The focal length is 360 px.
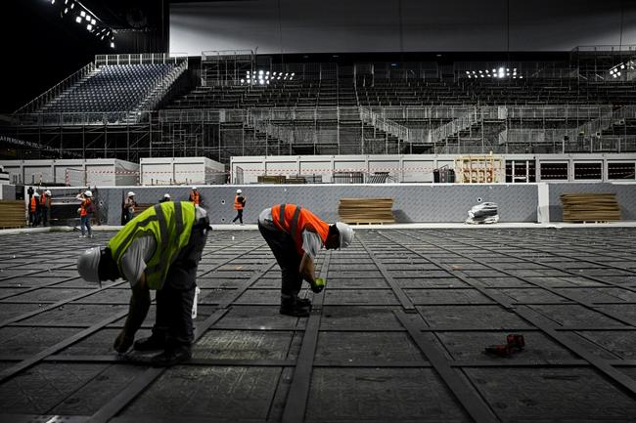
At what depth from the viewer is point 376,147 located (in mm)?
24594

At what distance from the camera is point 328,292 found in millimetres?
5031

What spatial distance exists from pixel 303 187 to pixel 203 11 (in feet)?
84.5

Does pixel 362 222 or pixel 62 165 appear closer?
pixel 362 222

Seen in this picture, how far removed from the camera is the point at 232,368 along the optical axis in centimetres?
267

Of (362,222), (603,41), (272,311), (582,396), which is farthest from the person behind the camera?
(603,41)

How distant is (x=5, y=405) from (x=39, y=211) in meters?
19.2

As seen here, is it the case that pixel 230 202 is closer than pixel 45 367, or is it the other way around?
pixel 45 367

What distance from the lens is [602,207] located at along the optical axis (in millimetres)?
16891

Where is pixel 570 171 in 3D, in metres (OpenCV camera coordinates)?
(15.23, -2.42, 21.88)

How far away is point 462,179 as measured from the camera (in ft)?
68.0

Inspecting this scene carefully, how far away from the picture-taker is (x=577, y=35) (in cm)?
3250

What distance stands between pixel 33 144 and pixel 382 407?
35.8 metres

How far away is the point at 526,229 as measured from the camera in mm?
15523

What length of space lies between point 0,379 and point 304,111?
24455 millimetres

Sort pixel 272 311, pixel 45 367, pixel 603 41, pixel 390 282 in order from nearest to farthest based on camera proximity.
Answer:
pixel 45 367
pixel 272 311
pixel 390 282
pixel 603 41

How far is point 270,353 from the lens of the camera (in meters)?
2.97

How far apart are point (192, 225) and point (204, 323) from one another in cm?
131

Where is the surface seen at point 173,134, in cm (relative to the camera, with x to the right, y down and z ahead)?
(-981, -525, 2469)

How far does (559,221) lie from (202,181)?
1952cm

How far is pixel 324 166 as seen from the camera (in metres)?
22.5

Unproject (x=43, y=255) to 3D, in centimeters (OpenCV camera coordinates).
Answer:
(-662, 106, 877)

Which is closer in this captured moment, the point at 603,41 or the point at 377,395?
the point at 377,395
